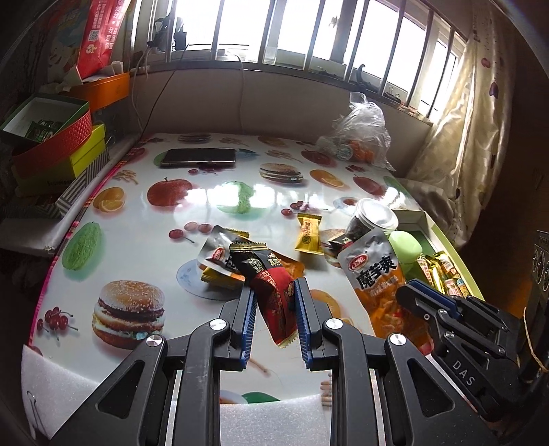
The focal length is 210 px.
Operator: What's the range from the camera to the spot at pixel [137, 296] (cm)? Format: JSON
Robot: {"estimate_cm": 19.3}
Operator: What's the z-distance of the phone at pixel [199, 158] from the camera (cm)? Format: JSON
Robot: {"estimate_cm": 41.0}
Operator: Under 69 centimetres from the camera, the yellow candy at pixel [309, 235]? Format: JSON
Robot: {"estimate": true}
